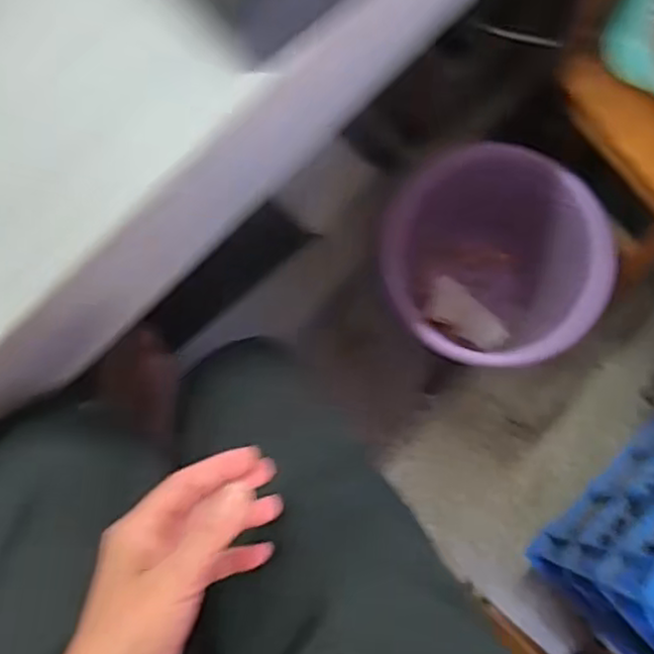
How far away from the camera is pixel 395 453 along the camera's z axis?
1.127m

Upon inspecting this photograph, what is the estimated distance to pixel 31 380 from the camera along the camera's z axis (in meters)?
0.497

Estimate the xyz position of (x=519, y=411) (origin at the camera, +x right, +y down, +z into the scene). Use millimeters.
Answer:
(303, 134, 1100)

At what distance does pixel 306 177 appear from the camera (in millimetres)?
973

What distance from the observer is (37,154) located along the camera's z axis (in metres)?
0.458

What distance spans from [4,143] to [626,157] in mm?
618

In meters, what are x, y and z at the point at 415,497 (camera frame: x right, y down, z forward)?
(0.142, 0.273, 1.119)

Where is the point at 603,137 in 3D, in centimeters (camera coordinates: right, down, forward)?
(30.7, -20.7, 80.1)

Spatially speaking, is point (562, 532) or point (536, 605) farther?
point (536, 605)

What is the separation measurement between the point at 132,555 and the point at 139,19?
1.058 feet

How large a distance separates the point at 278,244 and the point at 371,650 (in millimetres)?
621

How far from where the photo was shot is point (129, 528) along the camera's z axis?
0.389 m

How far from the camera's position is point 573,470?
1.168 metres

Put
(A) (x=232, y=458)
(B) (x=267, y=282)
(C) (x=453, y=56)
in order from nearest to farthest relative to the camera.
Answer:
1. (A) (x=232, y=458)
2. (C) (x=453, y=56)
3. (B) (x=267, y=282)

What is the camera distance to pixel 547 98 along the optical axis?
0.949 metres

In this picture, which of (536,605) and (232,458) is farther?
(536,605)

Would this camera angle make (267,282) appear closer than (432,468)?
Yes

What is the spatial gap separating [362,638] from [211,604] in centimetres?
12.4

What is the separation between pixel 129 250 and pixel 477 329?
0.763 meters

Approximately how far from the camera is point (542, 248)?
995 millimetres

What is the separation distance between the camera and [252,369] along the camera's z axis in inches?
24.21

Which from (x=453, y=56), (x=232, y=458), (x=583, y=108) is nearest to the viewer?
(x=232, y=458)

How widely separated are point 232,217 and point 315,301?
0.477 m
